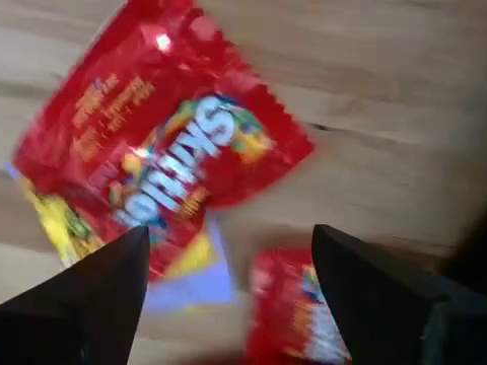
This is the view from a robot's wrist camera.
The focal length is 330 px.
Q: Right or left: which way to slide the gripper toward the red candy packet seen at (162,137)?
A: left
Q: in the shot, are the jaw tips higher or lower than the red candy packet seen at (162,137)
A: Lower
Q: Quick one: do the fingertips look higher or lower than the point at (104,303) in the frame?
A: Higher
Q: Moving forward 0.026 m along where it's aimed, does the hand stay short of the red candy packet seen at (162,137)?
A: No
